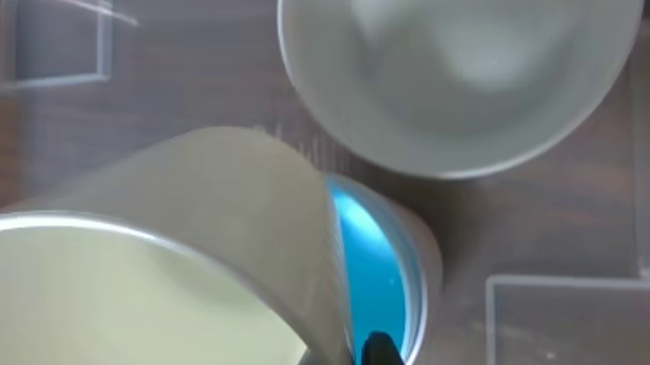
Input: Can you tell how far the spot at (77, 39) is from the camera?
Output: around 32.2 centimeters
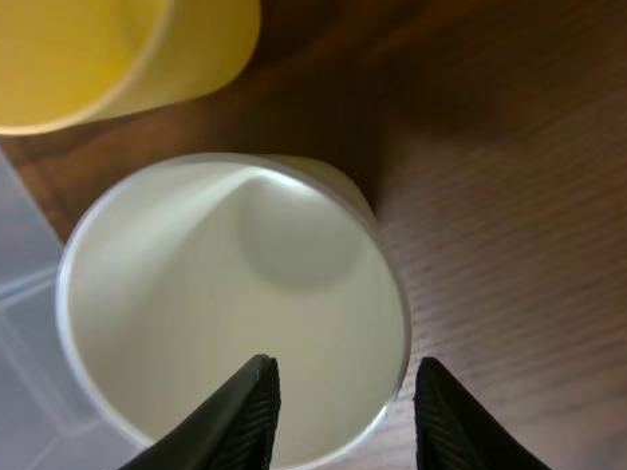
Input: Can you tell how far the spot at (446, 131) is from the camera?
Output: around 15.3 centimeters
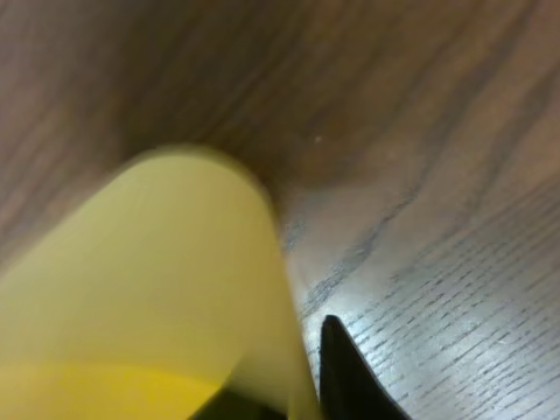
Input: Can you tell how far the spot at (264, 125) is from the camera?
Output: around 13.2 centimeters
